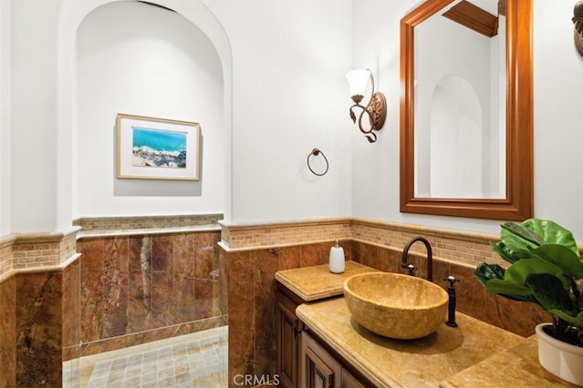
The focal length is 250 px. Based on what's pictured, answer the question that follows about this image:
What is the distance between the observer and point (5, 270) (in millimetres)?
1094

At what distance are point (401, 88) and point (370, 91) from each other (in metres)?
0.25

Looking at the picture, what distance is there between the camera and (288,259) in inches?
65.6

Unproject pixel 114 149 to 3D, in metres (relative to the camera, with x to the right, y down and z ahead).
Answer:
(-1.64, -0.41, 2.34)

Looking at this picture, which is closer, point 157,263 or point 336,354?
point 336,354

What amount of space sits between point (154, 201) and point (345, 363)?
226 cm

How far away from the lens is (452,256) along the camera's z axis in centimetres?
123

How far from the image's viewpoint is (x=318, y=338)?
112 centimetres

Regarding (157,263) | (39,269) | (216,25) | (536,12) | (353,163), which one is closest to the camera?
(536,12)

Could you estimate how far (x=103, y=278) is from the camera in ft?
7.04

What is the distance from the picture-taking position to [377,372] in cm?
77

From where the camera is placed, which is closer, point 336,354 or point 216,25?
point 336,354

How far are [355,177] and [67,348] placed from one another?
1.94 metres

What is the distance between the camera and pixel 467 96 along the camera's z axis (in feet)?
4.05

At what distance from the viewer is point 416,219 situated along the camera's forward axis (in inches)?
56.2

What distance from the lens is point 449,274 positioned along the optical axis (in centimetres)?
124

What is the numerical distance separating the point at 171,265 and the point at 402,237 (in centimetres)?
204

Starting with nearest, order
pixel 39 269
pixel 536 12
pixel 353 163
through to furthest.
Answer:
pixel 536 12 < pixel 39 269 < pixel 353 163

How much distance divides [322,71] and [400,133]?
73 cm

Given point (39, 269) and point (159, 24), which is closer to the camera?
point (39, 269)

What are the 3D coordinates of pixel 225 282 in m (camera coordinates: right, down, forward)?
(-0.40, 0.54, 1.54)

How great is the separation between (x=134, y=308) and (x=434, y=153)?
8.69ft

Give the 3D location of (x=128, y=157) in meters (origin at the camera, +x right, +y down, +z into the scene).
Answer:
(-1.53, -0.35, 2.37)
